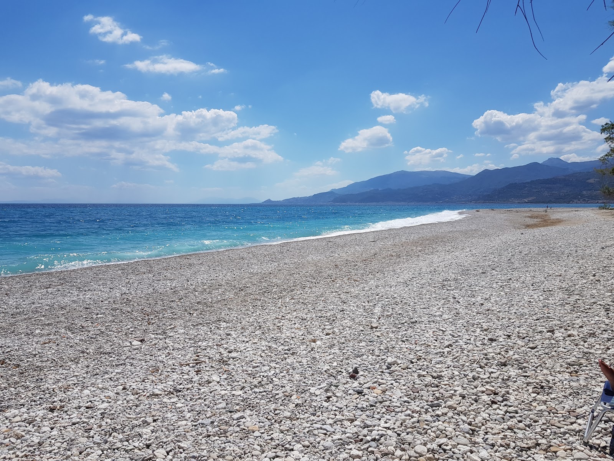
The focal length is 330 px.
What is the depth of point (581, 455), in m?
3.14
